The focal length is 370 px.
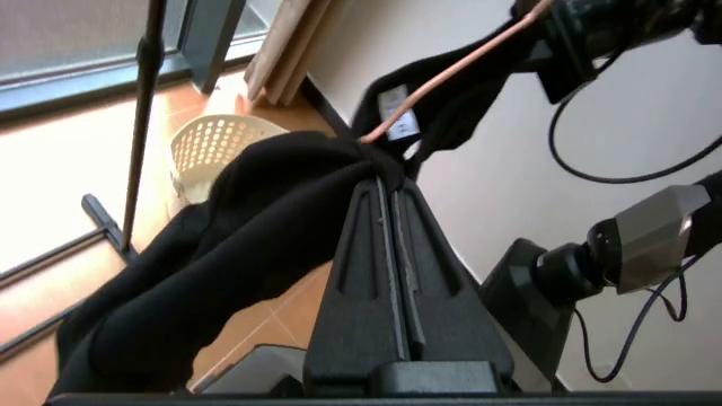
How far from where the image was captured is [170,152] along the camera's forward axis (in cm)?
95.5

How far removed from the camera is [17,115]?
3.510 feet

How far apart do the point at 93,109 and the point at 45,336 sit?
0.734 meters

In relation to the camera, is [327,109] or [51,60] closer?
[51,60]

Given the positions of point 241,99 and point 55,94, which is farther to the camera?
point 241,99

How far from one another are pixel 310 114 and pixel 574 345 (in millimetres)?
1587

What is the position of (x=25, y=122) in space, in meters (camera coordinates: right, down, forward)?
(-1.003, -0.247, 1.090)

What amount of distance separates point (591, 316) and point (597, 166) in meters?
0.610

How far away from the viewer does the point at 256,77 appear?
1.496 m

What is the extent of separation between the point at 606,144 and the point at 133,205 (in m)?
1.383

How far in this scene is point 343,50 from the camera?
1598 millimetres

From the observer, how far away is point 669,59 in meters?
1.001

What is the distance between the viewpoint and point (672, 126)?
105.7 cm

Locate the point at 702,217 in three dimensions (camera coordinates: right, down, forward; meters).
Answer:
(0.396, 0.015, 0.417)

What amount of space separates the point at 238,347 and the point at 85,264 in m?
0.492

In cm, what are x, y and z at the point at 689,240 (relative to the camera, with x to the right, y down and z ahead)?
(39.4, 4.3, 43.0)

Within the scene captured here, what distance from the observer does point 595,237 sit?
0.521 m

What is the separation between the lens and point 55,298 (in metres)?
0.939

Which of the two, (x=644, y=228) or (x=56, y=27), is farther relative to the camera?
(x=56, y=27)

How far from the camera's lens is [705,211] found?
1.362 ft

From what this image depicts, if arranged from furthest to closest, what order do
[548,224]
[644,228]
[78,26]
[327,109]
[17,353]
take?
[327,109] → [548,224] → [78,26] → [17,353] → [644,228]

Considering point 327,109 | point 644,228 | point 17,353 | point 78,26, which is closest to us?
point 644,228

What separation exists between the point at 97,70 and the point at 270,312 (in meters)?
1.009
